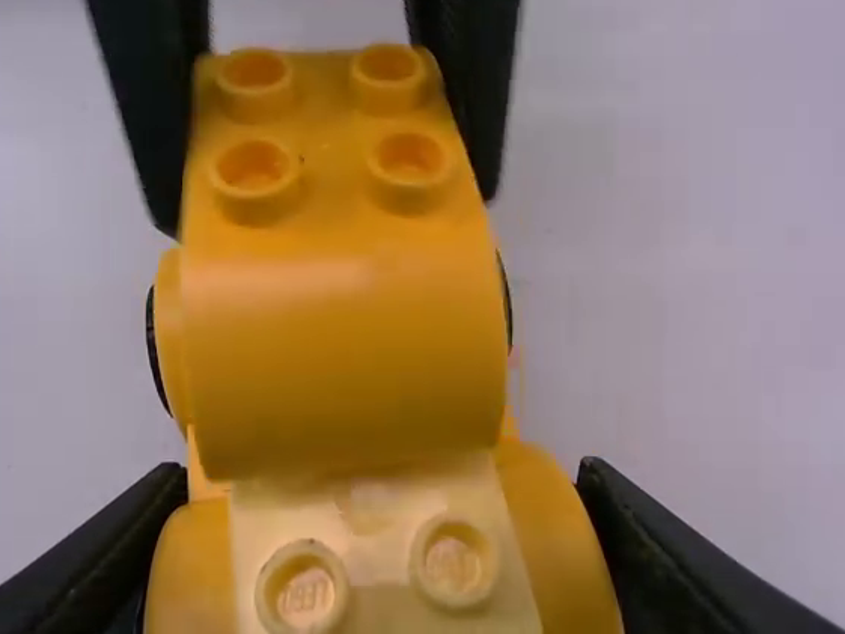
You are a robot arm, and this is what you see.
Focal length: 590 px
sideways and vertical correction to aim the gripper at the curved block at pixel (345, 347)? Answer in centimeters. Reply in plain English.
Move the gripper 0.4 centimetres to the left and 3.9 centimetres up.
